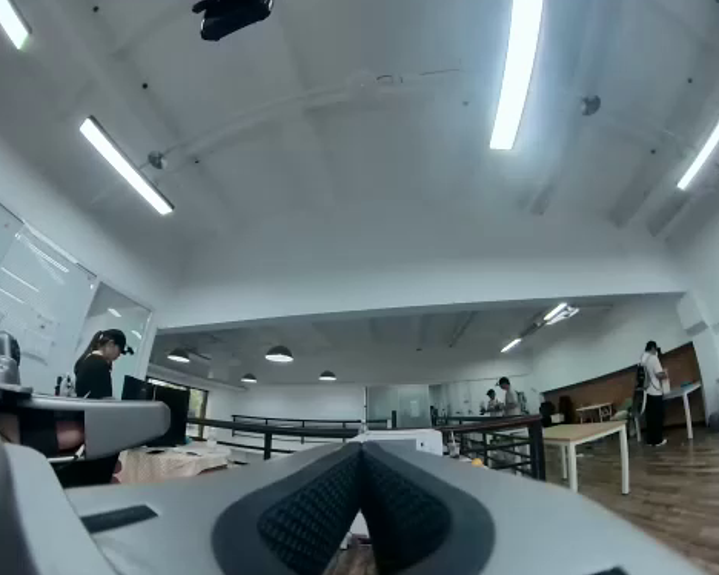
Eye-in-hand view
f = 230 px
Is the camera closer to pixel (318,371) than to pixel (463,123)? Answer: No.
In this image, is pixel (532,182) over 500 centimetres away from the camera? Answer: No.
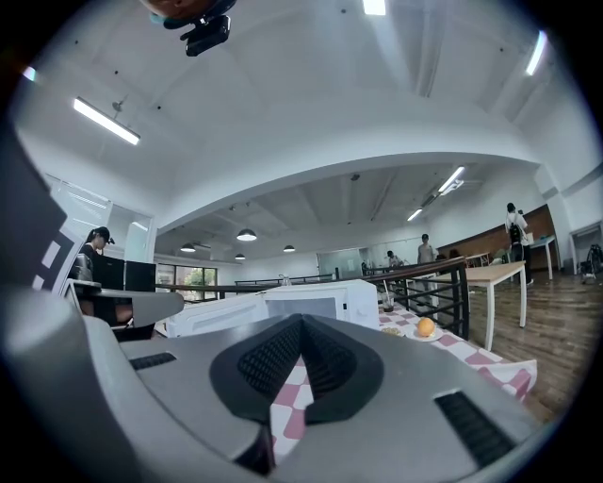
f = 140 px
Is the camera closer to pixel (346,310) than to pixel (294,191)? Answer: Yes.
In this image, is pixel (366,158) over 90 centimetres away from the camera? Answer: Yes.
